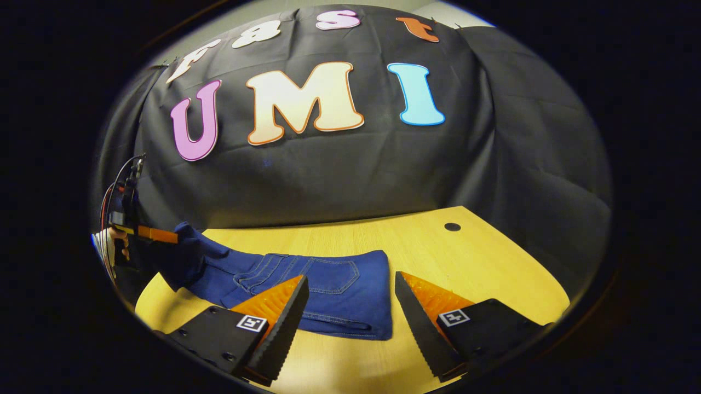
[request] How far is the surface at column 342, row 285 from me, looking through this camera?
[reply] 293 mm
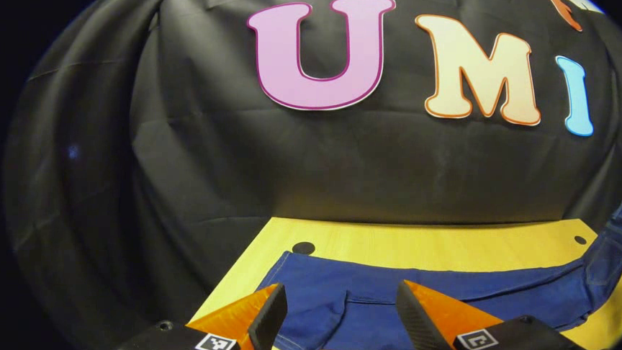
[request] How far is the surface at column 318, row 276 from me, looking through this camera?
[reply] 408 mm
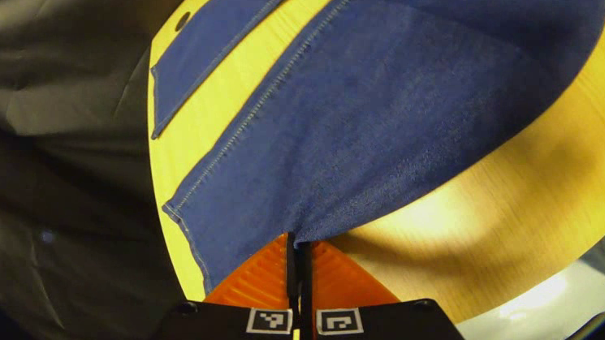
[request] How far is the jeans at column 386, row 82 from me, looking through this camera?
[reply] 150 mm
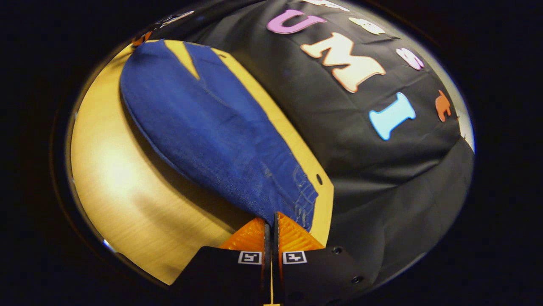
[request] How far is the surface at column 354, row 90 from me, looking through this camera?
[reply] 423 mm
